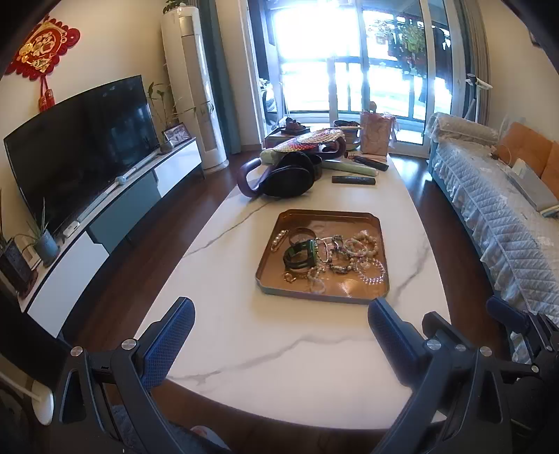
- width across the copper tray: 10.3 inches
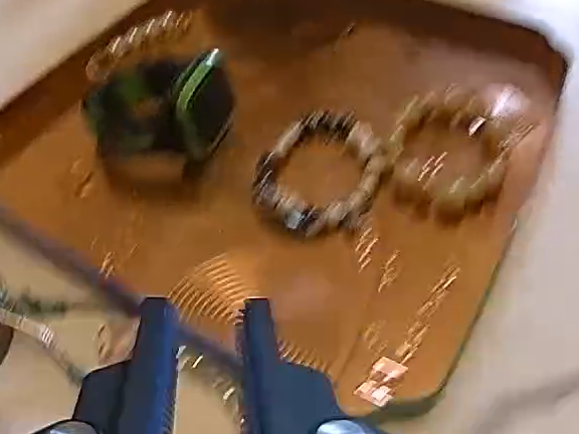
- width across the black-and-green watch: 2.8 inches
